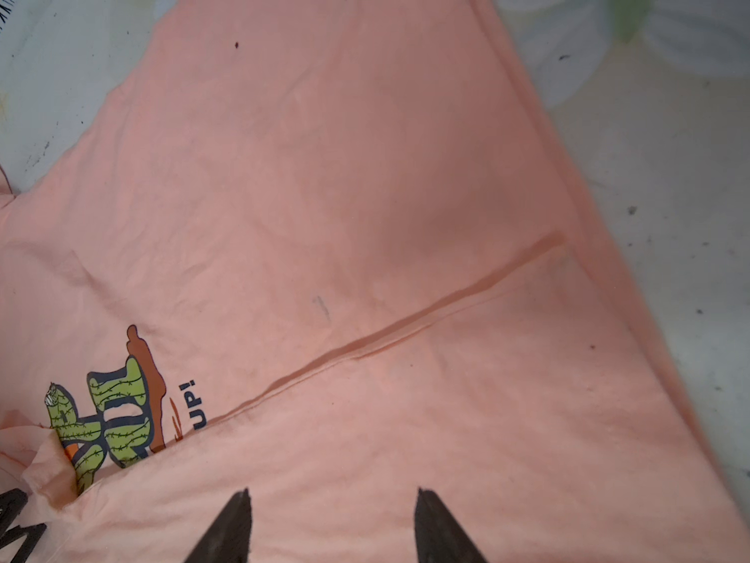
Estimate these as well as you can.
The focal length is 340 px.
Question: How much do the fingers need to go left or right to get in line with the cloth located at (307, 289)?
Answer: 13 millimeters left

Question: What's the remaining forward stroke to the cloth located at (307, 289)?
Answer: approx. 110 millimeters

Question: What's the vertical misalignment between the gripper heading and the cloth located at (307, 289), seen in the wrist cam?
Answer: 16 millimeters up

